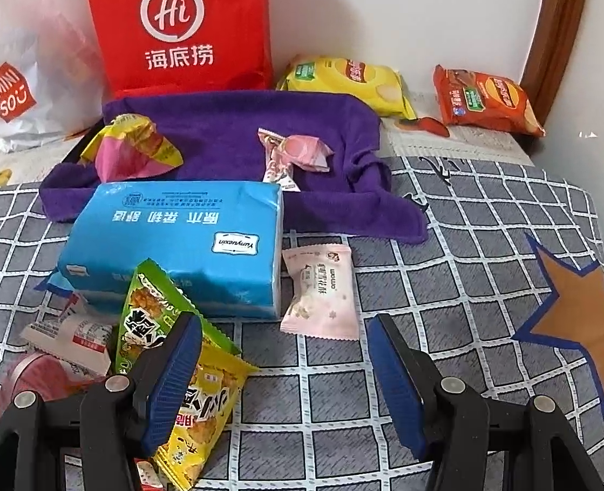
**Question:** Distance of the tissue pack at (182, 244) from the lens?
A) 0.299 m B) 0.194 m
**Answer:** B)

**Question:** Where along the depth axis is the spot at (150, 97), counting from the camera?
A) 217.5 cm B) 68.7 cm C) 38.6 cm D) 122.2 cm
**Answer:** C)

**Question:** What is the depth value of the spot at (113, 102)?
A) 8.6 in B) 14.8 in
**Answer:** B)

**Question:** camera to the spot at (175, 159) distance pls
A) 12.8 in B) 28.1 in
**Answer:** A)

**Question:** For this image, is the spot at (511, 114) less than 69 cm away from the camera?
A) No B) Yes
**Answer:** B)

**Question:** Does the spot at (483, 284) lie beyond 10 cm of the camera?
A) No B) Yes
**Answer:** B)

